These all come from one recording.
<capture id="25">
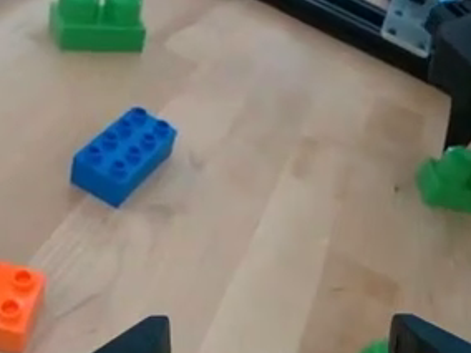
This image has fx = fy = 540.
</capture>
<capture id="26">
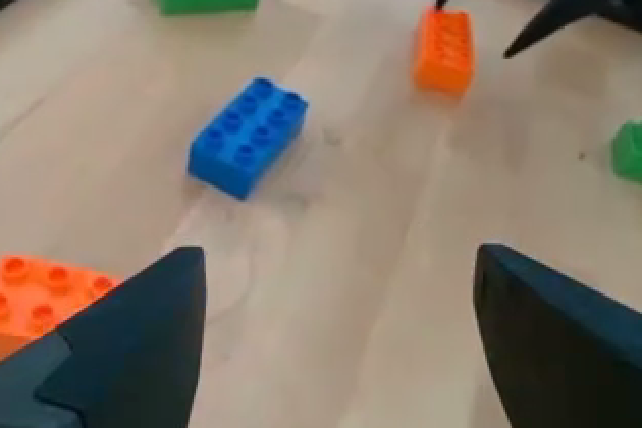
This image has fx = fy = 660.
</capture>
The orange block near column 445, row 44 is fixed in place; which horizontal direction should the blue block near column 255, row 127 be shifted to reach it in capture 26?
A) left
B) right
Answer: B)
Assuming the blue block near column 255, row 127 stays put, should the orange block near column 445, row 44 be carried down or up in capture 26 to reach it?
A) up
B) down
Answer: B)
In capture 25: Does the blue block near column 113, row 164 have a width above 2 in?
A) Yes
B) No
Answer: B)
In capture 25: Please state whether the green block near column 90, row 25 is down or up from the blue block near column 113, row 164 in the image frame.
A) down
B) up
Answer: B)
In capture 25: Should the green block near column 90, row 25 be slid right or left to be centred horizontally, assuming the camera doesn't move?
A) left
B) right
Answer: B)
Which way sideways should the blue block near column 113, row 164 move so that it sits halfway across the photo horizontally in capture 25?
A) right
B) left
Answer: A)
